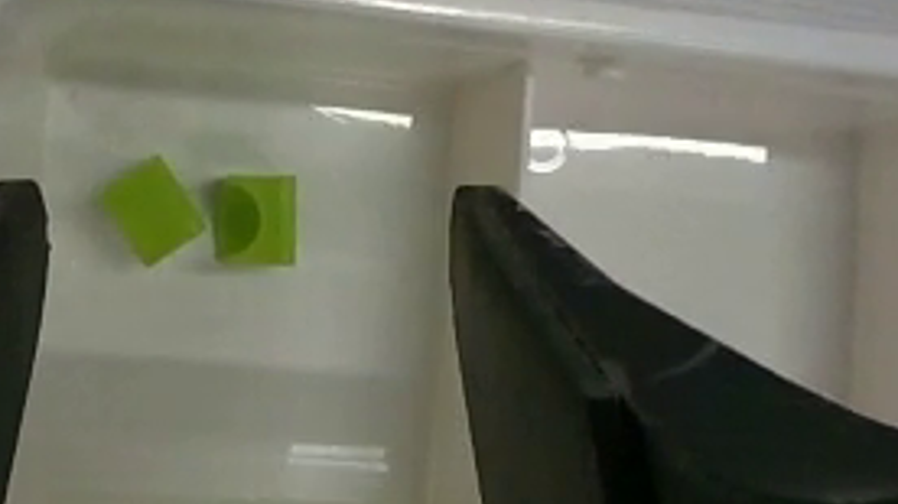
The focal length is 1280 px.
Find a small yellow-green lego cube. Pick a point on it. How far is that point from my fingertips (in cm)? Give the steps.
Where the fingertips would meet: pixel (263, 212), depth ≈ 14.9 cm
Small yellow-green lego cube: pixel (157, 216), depth ≈ 22.1 cm
Ahead = object depth − fingertip depth = 22.1 − 14.9 = 7.2 cm
Right of the fingertips ≈ -2.1 cm
Down from the fingertips ≈ 0.8 cm
Straight-line distance = √(ahead² + right² + down²) = √(7.2² + (-2.1)² + 0.8²) = 7.5 cm
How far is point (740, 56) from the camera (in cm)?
19.7
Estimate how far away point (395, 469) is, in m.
0.24
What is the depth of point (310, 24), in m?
0.20
